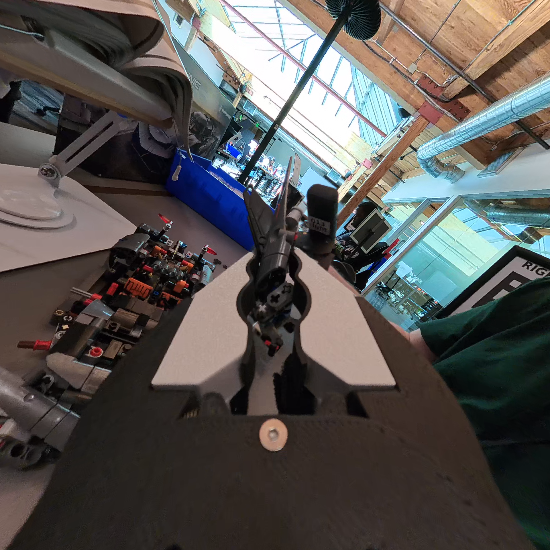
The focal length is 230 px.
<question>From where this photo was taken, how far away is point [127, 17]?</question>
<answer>It's about 16.1 cm away.</answer>
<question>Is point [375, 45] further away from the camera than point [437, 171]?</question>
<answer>no</answer>
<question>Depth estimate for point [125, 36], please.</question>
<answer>Approximately 16.3 cm.</answer>
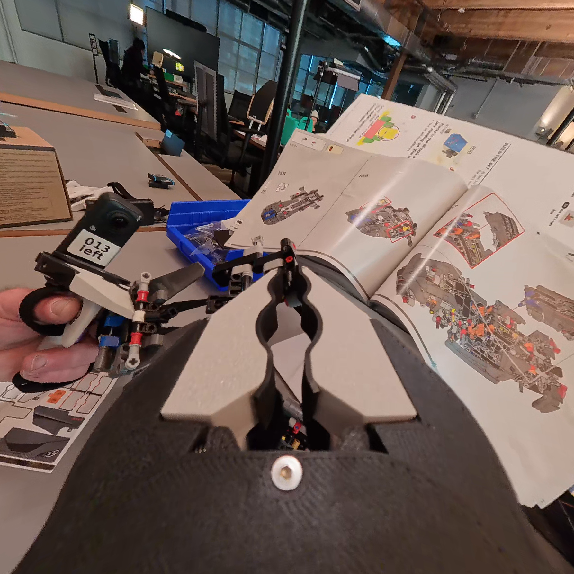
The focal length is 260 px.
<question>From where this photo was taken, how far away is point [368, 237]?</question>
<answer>It's about 26.6 cm away.</answer>
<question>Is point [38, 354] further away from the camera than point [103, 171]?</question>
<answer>no</answer>
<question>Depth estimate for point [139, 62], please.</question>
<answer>Approximately 435.6 cm.</answer>
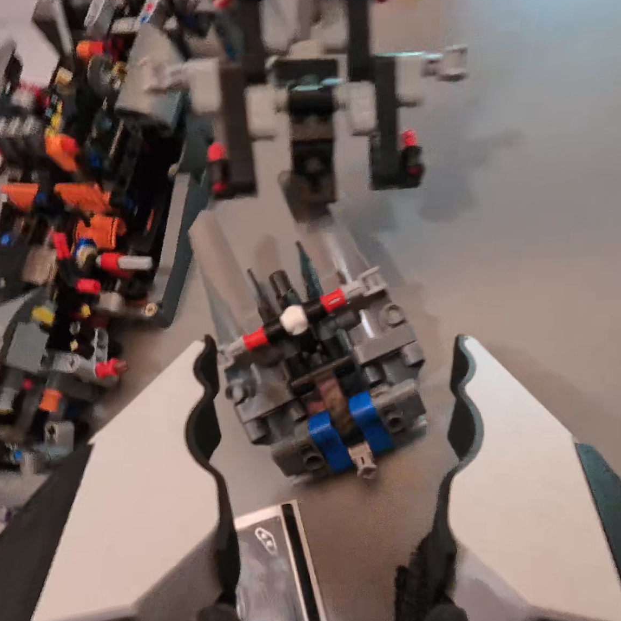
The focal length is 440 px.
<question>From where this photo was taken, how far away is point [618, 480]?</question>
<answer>It's about 7.2 cm away.</answer>
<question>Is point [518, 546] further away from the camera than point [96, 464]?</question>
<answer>no</answer>
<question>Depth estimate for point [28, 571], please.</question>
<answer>Approximately 6.1 cm.</answer>
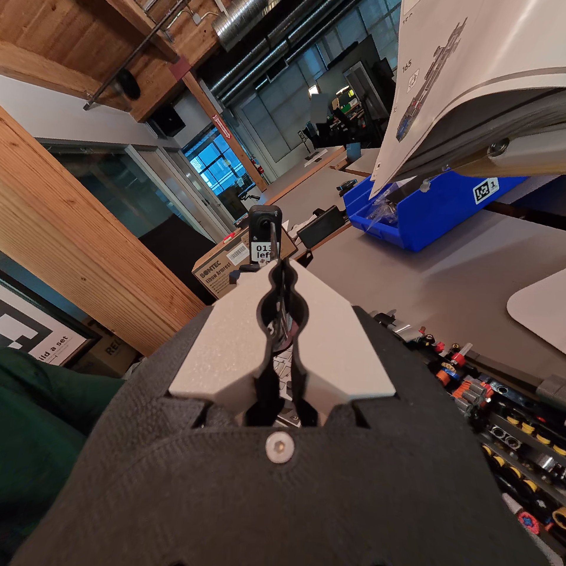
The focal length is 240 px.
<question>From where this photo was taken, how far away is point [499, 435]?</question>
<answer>It's about 16.4 cm away.</answer>
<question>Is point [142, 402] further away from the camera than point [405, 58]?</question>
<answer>no</answer>
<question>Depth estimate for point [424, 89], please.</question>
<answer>Approximately 21.8 cm.</answer>
